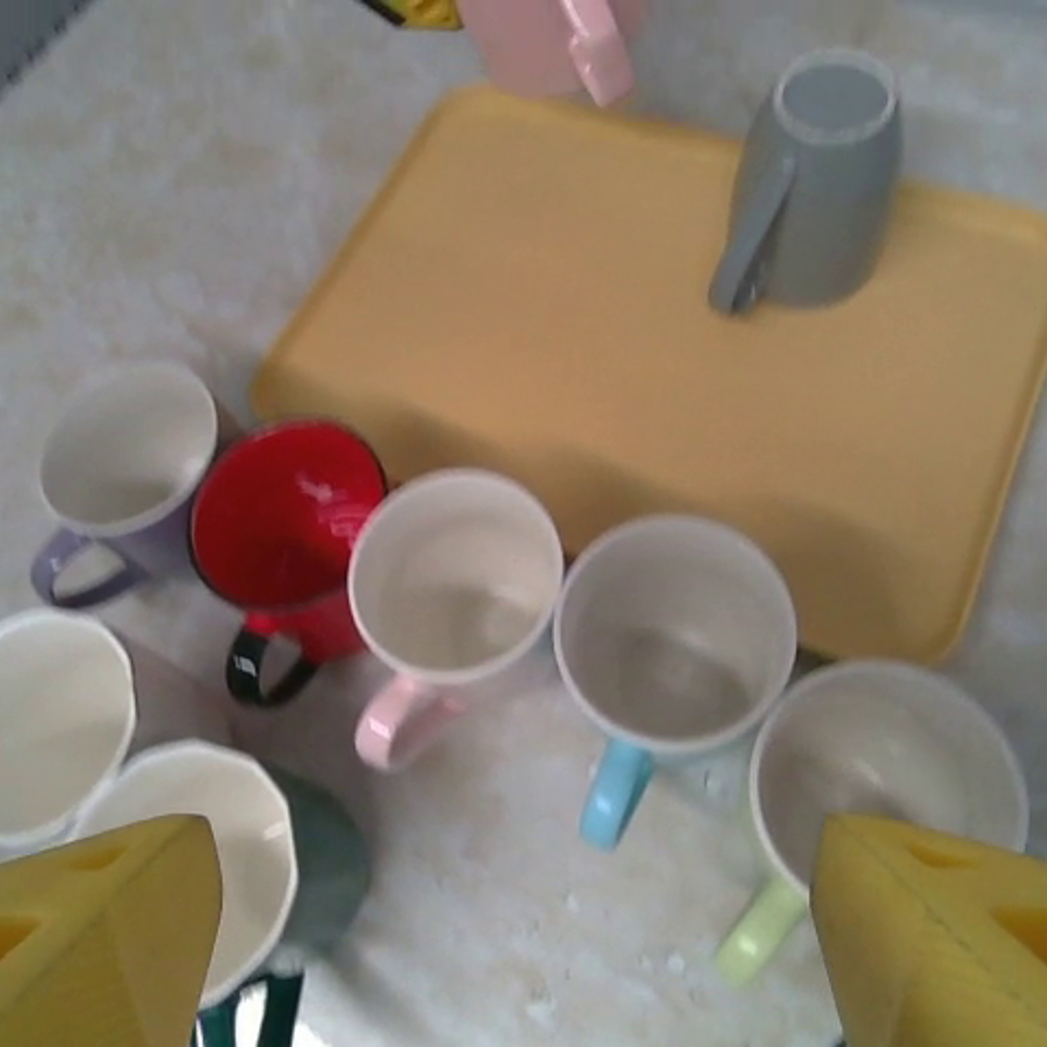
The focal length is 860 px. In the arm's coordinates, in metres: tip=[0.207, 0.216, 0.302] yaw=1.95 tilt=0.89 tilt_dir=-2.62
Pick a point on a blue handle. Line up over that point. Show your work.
Blue handle: pixel (624, 768)
Where the gripper would land: (629, 903)
Gap right in the image ≈ 0.004 m
Gap up in the image ≈ 0.040 m
Image right, in the arm's axes = (cos(yaw), sin(yaw)) = (cos(1.95), sin(1.95)) = (-0.370, 0.929)
Image up, in the arm's axes = (-sin(yaw), cos(yaw)) = (-0.929, -0.370)
Move = gap right · image right + gap up · image up = 0.004 · (-0.370, 0.929) + 0.040 · (-0.929, -0.370) = (-0.039, -0.011) m
Goal = tip + move = (0.207, 0.216) + (-0.039, -0.011) = (0.168, 0.205) m
Distance to move = √((-0.039)² + (-0.011)²) = 0.041 m
Lined up already (within 0.02 m)? 0.041 ≥ 0.02, so no
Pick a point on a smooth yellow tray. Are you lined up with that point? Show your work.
Smooth yellow tray: pixel (513, 321)
Where the gripper would land: (629, 903)
Gap right in the image ≈ -0.046 m
Gap up in the image ≈ 0.298 m
Image right, in the arm's axes = (cos(yaw), sin(yaw)) = (cos(1.95), sin(1.95)) = (-0.370, 0.929)
Image up, in the arm's axes = (-sin(yaw), cos(yaw)) = (-0.929, -0.370)
Move = gap right · image right + gap up · image up = -0.046 · (-0.370, 0.929) + 0.298 · (-0.929, -0.370) = (-0.260, -0.153) m
Goal = tip + move = (0.207, 0.216) + (-0.260, -0.153) = (-0.053, 0.063) m
Distance to move = √((-0.260)² + (-0.153)²) = 0.302 m
Lined up (within 0.02 m)? 0.302 ≥ 0.02, so no
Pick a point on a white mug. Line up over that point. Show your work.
White mug: pixel (459, 555)
Where the gripper would land: (629, 903)
Gap right in the image ≈ -0.062 m
Gap up in the image ≈ 0.138 m
Image right, in the arm's axes = (cos(yaw), sin(yaw)) = (cos(1.95), sin(1.95)) = (-0.370, 0.929)
Image up, in the arm's axes = (-sin(yaw), cos(yaw)) = (-0.929, -0.370)
Move = gap right · image right + gap up · image up = -0.062 · (-0.370, 0.929) + 0.138 · (-0.929, -0.370) = (-0.105, -0.109) m
Goal = tip + move = (0.207, 0.216) + (-0.105, -0.109) = (0.102, 0.107) m
Distance to move = √((-0.105)² + (-0.109)²) = 0.151 m
Lined up already (within 0.02 m)? 0.151 ≥ 0.02, so no
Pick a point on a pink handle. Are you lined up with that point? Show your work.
Pink handle: pixel (600, 55)
Where the gripper would land: (629, 903)
Gap right in the image ≈ 0.015 m (measured parallel to the ground, though from here the point appears left of the landing spot)
Gap up in the image ≈ 0.299 m
Image right, in the arm's axes = (cos(yaw), sin(yaw)) = (cos(1.95), sin(1.95)) = (-0.370, 0.929)
Image up, in the arm's axes = (-sin(yaw), cos(yaw)) = (-0.929, -0.370)
Move = gap right · image right + gap up · image up = 0.015 · (-0.370, 0.929) + 0.299 · (-0.929, -0.370) = (-0.283, -0.097) m
Goal = tip + move = (0.207, 0.216) + (-0.283, -0.097) = (-0.076, 0.119) m
Distance to move = √((-0.283)² + (-0.097)²) = 0.299 m
Lined up (within 0.02 m)? 0.299 ≥ 0.02, so no
